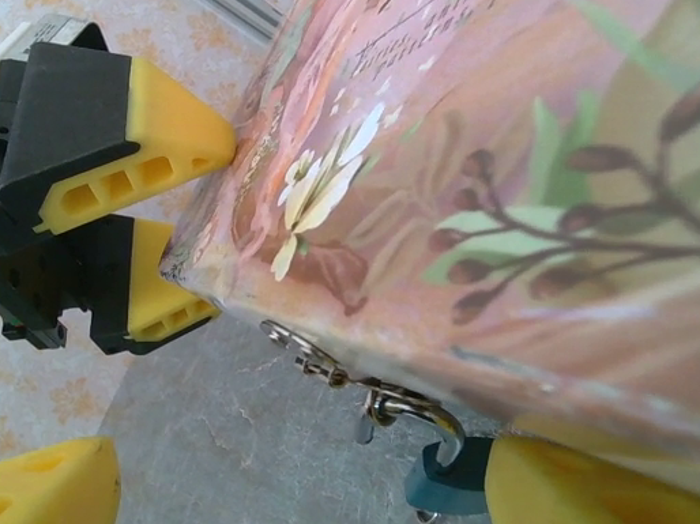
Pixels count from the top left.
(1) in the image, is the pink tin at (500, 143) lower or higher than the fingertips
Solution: higher
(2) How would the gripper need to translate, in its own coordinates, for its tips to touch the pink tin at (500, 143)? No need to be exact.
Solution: 20 millimeters to the right, then 60 millimeters up, then 15 millimeters back
